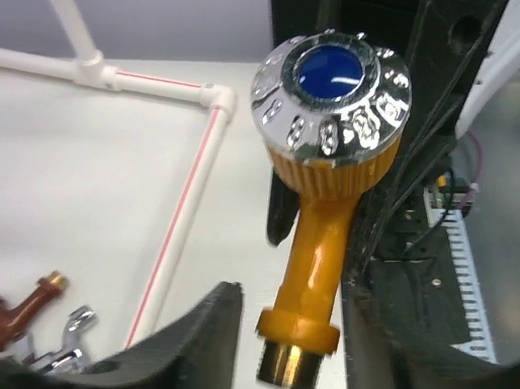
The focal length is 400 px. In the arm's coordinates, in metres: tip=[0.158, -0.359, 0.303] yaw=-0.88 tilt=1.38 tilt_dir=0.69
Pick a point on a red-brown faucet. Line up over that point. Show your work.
Red-brown faucet: at (4, 323)
Spot straight below the gripper: (294, 293)
Error right in the picture ≈ -0.290 m
Error up in the picture ≈ 0.067 m (measured parallel to the ground, though from here the point appears below the landing spot)
Picture right, in the arm's axes = (cos(yaw), sin(yaw)) = (cos(-0.88), sin(-0.88)) = (0.637, -0.771)
Picture up, in the arm's axes = (-sin(yaw), cos(yaw)) = (0.771, 0.637)
Move = error right * picture right + error up * picture up = -0.290 * (0.637, -0.771) + 0.067 * (0.771, 0.637) = (-0.133, 0.266) m
Goal = tip + move = (0.158, -0.359) + (-0.133, 0.266) = (0.025, -0.093) m
Distance to move = sqrt((-0.133)^2 + 0.266^2) = 0.297 m
Lined up already (within 0.02 m)? 0.297 >= 0.02, so no
